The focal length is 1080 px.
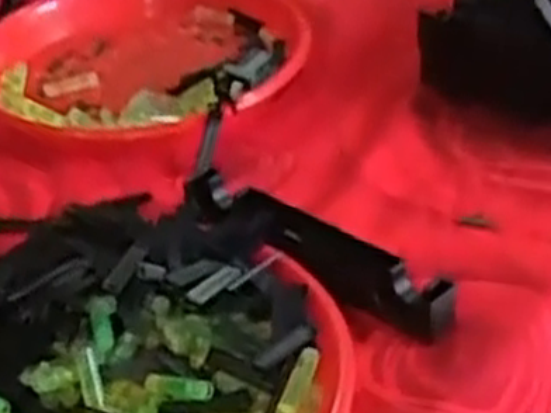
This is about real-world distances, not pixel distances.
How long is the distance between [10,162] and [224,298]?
0.272 m

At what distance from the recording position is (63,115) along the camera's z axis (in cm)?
78.6

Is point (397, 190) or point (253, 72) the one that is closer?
point (397, 190)

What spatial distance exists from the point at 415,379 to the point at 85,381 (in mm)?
171

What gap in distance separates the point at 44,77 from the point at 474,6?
0.331 m

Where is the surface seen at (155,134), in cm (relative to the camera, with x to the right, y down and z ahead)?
(-8.2, -4.9, 75.7)

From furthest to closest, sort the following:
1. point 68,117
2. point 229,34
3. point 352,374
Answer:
point 229,34 → point 68,117 → point 352,374

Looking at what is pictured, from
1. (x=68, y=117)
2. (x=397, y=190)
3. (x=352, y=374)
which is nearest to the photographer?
(x=352, y=374)

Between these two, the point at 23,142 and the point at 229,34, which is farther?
the point at 229,34

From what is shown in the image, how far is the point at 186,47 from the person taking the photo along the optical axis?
902mm

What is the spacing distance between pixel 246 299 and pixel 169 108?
0.236 meters

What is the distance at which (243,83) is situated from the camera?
79.6cm

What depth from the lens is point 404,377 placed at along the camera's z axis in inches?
22.34

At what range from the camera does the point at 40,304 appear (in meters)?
0.568

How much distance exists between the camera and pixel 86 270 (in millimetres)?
601

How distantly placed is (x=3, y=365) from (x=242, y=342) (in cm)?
12.1

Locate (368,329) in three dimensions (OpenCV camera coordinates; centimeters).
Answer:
(5.2, 6.8, 59.8)

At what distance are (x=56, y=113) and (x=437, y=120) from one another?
27.0cm

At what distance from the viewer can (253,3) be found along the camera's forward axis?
0.904m

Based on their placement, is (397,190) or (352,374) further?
(397,190)

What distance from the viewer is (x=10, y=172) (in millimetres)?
766

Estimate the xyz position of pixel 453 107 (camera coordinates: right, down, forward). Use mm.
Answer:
(126, -70, 770)

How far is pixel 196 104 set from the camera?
764mm
